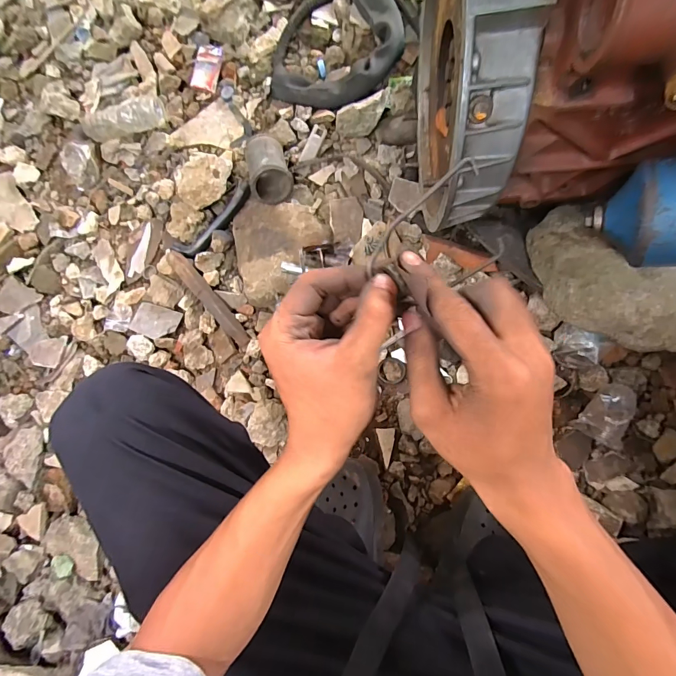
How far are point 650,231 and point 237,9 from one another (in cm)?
85.3

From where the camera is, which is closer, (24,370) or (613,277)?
(613,277)

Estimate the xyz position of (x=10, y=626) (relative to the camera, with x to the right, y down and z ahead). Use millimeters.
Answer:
(-584, 515, 671)

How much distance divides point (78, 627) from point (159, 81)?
107.1 centimetres

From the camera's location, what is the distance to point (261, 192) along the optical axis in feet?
2.40

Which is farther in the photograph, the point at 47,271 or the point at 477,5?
the point at 47,271

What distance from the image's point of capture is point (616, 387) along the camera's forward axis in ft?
1.93

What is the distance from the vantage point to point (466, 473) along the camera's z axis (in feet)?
0.71

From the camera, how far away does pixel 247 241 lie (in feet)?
2.45

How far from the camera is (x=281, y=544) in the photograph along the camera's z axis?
0.27 metres

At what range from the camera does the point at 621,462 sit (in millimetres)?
588

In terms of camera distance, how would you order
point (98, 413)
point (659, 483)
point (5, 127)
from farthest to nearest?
point (5, 127) > point (659, 483) > point (98, 413)

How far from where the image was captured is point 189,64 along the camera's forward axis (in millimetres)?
808

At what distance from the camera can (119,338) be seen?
0.77 metres

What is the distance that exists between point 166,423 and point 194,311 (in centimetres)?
44.9

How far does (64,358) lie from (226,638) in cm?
69.8

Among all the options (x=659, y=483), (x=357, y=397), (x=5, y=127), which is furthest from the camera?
(x=5, y=127)

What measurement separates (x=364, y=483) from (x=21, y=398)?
27.39 inches

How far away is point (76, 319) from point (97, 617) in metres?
0.55

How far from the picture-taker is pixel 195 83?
31.29 inches

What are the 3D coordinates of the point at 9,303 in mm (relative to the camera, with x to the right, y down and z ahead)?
(-683, -72, 781)

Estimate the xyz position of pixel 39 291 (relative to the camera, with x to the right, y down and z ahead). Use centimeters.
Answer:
(-62.4, -9.7, 78.6)
